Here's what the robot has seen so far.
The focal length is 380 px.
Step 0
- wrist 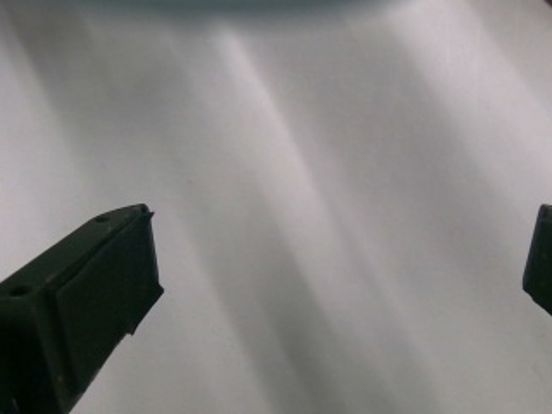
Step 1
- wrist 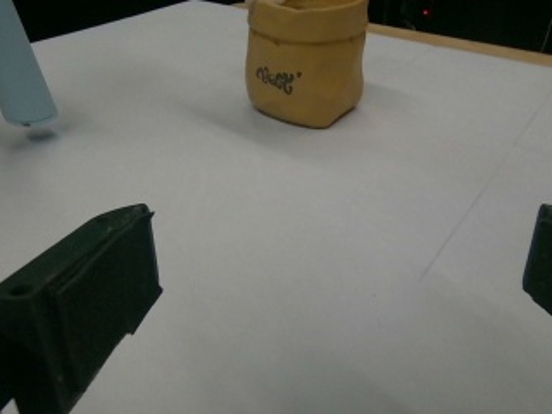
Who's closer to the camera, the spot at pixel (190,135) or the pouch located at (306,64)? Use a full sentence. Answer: Between the spot at pixel (190,135) and the pouch located at (306,64), the one more in the foreground is the pouch located at (306,64).
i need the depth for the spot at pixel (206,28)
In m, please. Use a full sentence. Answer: The spot at pixel (206,28) lies at roughly 0.462 m from the camera.
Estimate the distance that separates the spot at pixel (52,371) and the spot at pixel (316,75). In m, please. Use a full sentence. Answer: The spot at pixel (316,75) lies at a distance from the spot at pixel (52,371) of about 0.211 m.
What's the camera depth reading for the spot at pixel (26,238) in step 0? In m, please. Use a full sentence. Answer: The camera sees the spot at pixel (26,238) in step 0 at a depth of 0.164 m.
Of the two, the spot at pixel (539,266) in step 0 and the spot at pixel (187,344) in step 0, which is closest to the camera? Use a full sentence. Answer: Checking the spot at pixel (539,266) in step 0 against the spot at pixel (187,344) in step 0, the one with less depth is the spot at pixel (539,266) in step 0.
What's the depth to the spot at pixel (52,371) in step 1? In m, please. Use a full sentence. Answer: The estimated depth of the spot at pixel (52,371) in step 1 from the camera is 0.059 m.
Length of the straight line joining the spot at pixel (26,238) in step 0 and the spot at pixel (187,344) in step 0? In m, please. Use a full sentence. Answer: distance from the spot at pixel (26,238) in step 0 to the spot at pixel (187,344) in step 0 is roughly 0.080 m
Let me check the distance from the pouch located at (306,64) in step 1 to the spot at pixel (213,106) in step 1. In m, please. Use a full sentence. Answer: The distance separating the pouch located at (306,64) in step 1 and the spot at pixel (213,106) in step 1 is roughly 0.097 m.
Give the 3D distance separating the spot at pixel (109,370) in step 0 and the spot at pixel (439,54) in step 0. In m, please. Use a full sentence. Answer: Measured in 3D, the distance from the spot at pixel (109,370) in step 0 to the spot at pixel (439,54) in step 0 is 0.193 m.
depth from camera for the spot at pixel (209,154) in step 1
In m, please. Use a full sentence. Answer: The camera is separated from the spot at pixel (209,154) in step 1 by 0.244 m.
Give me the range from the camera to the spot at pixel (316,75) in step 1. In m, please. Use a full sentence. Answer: The range from the camera to the spot at pixel (316,75) in step 1 is 0.231 m.
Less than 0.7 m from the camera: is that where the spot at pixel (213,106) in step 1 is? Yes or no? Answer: Yes.
